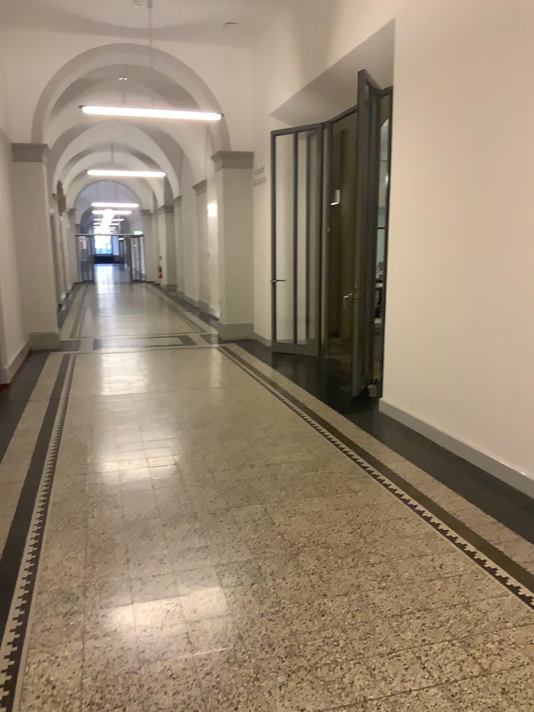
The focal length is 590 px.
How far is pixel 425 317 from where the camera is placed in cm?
473

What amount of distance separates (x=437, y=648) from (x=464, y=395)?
2263mm

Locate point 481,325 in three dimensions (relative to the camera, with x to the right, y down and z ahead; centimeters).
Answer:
(145, -15, 399)

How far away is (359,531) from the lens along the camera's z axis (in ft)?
10.4

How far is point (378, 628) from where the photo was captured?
2.37m

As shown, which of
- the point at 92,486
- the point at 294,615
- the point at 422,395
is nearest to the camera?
the point at 294,615

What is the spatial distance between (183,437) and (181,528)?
1510 mm

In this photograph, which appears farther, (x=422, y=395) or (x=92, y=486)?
(x=422, y=395)

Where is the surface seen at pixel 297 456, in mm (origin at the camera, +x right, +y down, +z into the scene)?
(231, 785, 4301)

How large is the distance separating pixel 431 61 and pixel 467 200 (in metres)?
1.22

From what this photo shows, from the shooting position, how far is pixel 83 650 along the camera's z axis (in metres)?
2.24

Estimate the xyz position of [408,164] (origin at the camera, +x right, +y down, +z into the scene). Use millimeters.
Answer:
(1170, -1506, 4840)

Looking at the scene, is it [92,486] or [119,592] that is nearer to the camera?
[119,592]

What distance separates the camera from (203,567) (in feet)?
9.30

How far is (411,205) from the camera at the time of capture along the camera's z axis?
4828 millimetres

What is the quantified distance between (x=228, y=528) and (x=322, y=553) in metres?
0.56

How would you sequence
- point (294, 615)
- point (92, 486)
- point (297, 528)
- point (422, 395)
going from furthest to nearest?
point (422, 395), point (92, 486), point (297, 528), point (294, 615)

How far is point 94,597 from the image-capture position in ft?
8.46

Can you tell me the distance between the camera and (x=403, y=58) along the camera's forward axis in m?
4.89

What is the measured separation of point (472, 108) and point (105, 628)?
376 cm

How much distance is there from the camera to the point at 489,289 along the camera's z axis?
389 cm

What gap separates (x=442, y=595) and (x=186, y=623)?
3.65 feet
